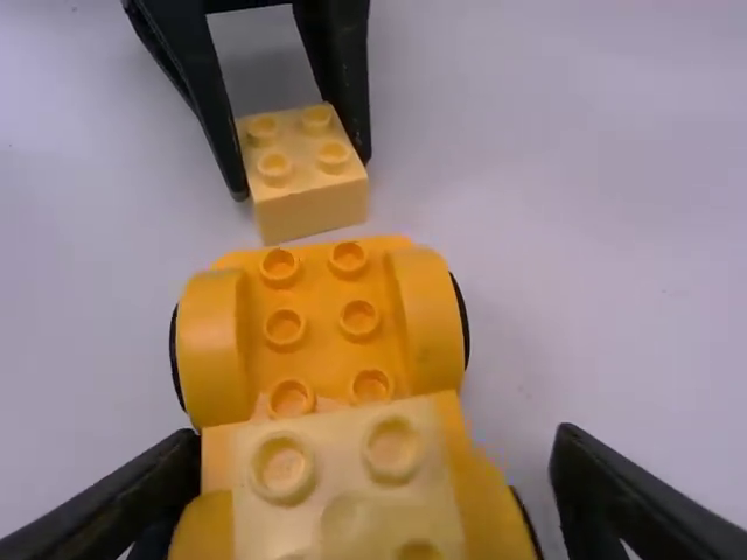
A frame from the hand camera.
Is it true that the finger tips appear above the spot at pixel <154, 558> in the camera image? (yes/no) Yes.
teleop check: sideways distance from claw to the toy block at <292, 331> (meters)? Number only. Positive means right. -0.019
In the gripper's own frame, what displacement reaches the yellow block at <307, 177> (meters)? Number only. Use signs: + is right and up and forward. -0.020, 0.044, 0.057
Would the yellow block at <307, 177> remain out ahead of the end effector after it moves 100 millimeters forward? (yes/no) No.
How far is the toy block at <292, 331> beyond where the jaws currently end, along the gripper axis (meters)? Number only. 0.016
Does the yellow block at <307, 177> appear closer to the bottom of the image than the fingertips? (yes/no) No.
